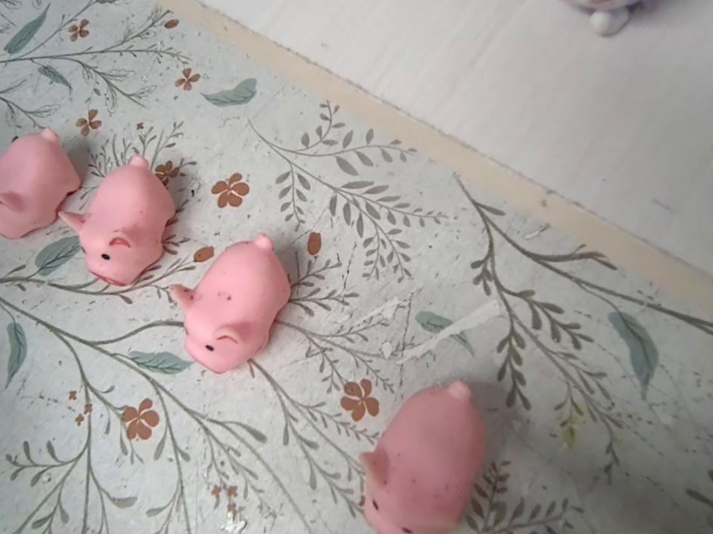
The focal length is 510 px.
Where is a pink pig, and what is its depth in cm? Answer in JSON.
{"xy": [426, 461], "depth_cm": 15.0}
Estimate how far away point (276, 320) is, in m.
0.202
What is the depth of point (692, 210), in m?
0.118
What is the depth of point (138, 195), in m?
0.207
